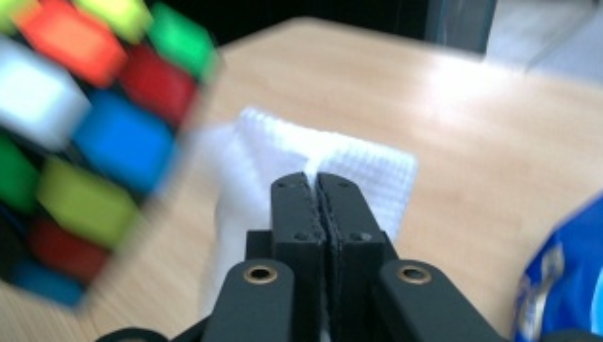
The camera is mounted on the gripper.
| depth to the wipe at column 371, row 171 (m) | 0.152 |
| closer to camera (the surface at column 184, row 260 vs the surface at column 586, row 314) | surface at column 586, row 314 |
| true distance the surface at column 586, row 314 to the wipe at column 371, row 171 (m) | 0.115 |
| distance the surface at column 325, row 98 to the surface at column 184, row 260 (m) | 0.238 |
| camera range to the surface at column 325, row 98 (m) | 0.431 |
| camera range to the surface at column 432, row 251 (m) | 0.260 |
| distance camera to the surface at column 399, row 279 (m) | 0.084 |
